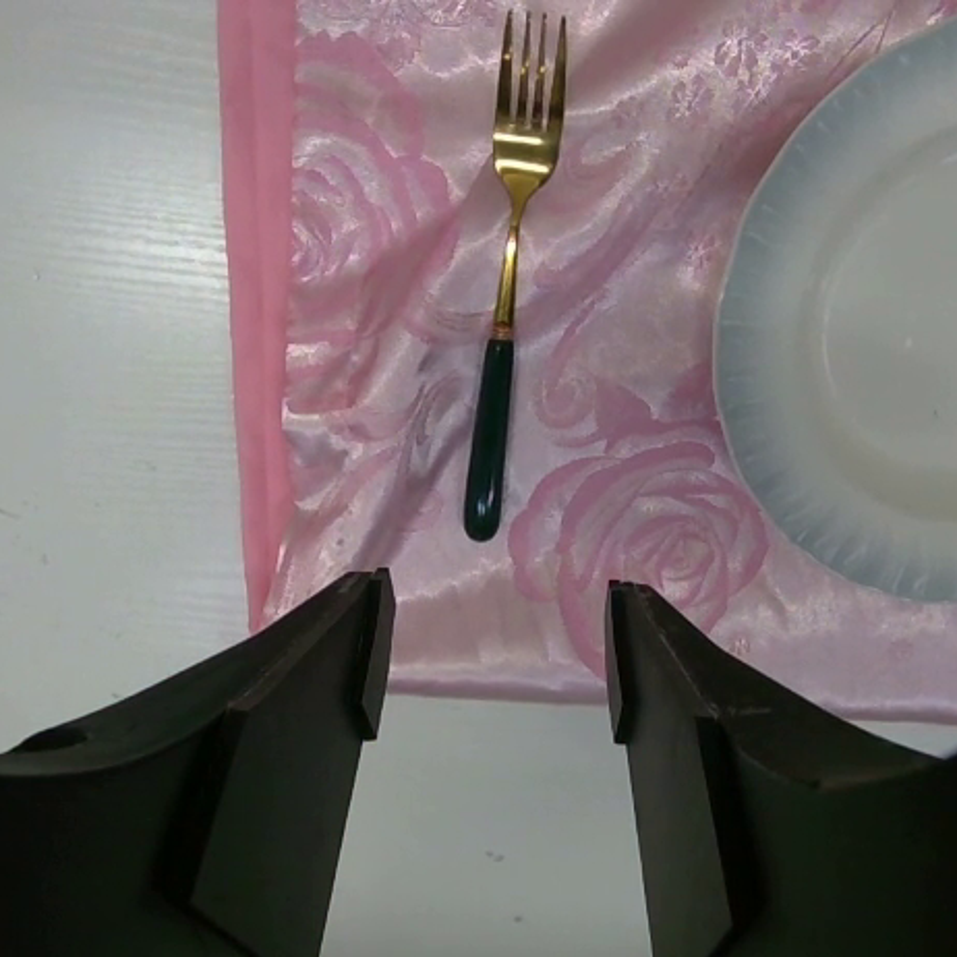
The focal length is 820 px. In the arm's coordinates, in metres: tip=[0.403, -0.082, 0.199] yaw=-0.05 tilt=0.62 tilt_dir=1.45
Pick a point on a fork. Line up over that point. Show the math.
Fork: pixel (529, 135)
Spot straight below the gripper: (492, 430)
Error right in the picture: about 0.014 m
Error up in the picture: about 0.106 m
Picture right, in the arm's axes = (cos(yaw), sin(yaw)) = (cos(-0.05), sin(-0.05)) = (0.999, -0.050)
Picture up, in the arm's axes = (-sin(yaw), cos(yaw)) = (0.050, 0.999)
Move = error right * picture right + error up * picture up = 0.014 * (0.999, -0.050) + 0.106 * (0.050, 0.999) = (0.019, 0.105) m
New position = tip + move = (0.403, -0.082) + (0.019, 0.105) = (0.422, 0.023) m
Length of the move = sqrt(0.019^2 + 0.105^2) = 0.107 m
Lined up before the move (within 0.02 m)? 0.107 >= 0.02, so no
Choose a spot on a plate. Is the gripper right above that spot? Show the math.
Plate: pixel (951, 326)
Spot straight below the gripper: (492, 430)
Error right in the picture: about 0.178 m
Error up in the picture: about 0.040 m
Picture right, in the arm's axes = (cos(yaw), sin(yaw)) = (cos(-0.05), sin(-0.05)) = (0.999, -0.050)
Picture up, in the arm's axes = (-sin(yaw), cos(yaw)) = (0.050, 0.999)
Move = error right * picture right + error up * picture up = 0.178 * (0.999, -0.050) + 0.040 * (0.050, 0.999) = (0.180, 0.031) m
New position = tip + move = (0.403, -0.082) + (0.180, 0.031) = (0.583, -0.051) m
Length of the move = sqrt(0.180^2 + 0.031^2) = 0.183 m
Lined up (within 0.02 m)? 0.183 >= 0.02, so no
